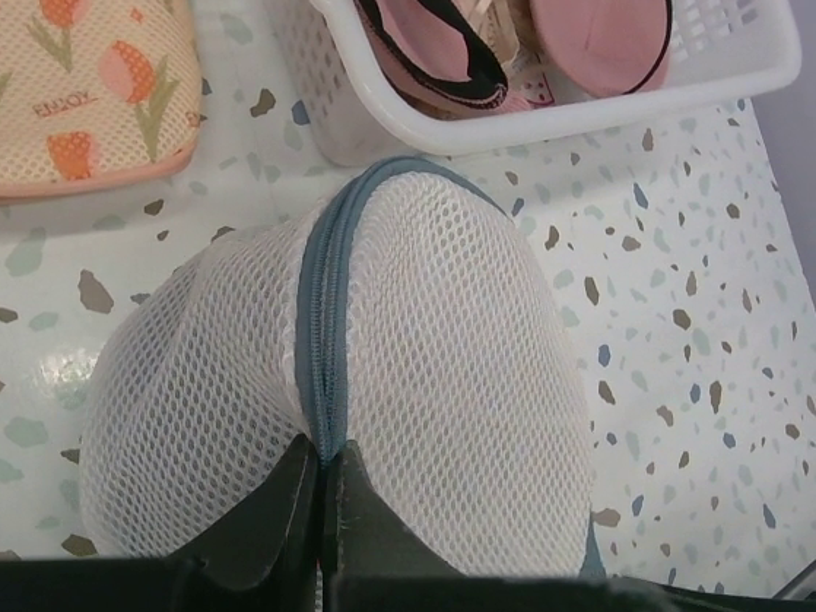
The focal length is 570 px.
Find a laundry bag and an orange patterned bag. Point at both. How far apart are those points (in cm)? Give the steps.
Laundry bag: at (386, 320), depth ≈ 16.2 cm
Orange patterned bag: at (16, 98), depth ≈ 21.7 cm
Difference in the image plane ≈ 16.6 cm
Depth difference = 21.7 − 16.2 = 5.5 cm
Distance = √(difference in the image plane² + depth difference²) = √(16.6² + 5.5²) = 17.5 cm
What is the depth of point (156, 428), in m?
0.149
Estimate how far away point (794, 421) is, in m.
0.488
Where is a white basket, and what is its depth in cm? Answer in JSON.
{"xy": [736, 47], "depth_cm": 37.4}
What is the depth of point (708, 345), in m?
0.447
